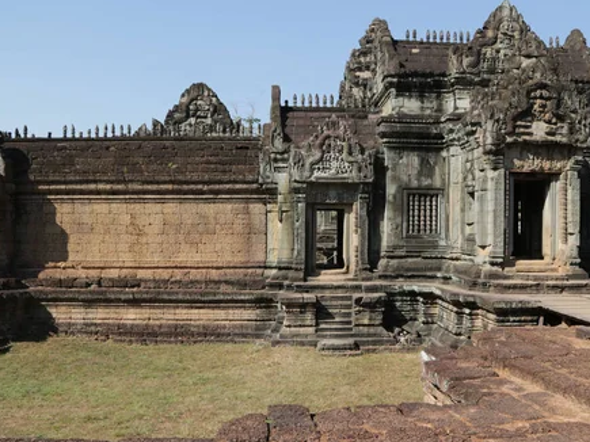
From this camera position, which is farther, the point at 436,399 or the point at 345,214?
the point at 345,214

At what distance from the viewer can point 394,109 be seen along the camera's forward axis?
13498mm

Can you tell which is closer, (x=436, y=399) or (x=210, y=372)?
(x=436, y=399)

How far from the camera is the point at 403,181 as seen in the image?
1325 cm

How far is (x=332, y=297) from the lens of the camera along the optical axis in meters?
12.3

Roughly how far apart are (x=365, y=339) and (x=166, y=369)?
160 inches

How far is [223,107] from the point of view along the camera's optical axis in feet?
73.1

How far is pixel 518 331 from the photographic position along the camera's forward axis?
8.29 meters

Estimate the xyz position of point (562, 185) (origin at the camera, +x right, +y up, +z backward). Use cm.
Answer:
(543, 73, -1142)

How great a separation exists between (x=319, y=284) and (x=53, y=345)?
5.91 metres

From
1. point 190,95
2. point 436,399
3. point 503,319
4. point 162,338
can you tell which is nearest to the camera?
point 436,399

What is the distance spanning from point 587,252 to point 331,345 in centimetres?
666

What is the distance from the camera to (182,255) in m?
13.7

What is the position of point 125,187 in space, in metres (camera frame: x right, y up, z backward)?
(-3.99, 0.78, -13.63)

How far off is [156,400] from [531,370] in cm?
531

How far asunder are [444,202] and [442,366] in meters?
6.90

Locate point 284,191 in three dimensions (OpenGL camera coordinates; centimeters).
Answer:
(-24, 67, -1314)

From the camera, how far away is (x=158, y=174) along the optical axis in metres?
13.6

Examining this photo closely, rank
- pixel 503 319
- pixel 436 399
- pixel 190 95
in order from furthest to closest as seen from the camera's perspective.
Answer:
pixel 190 95, pixel 503 319, pixel 436 399

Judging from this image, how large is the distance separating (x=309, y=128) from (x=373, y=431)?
9.88 m

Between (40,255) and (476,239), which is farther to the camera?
(40,255)

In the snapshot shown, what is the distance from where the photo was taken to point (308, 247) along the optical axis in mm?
13006

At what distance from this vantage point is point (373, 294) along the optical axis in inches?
480
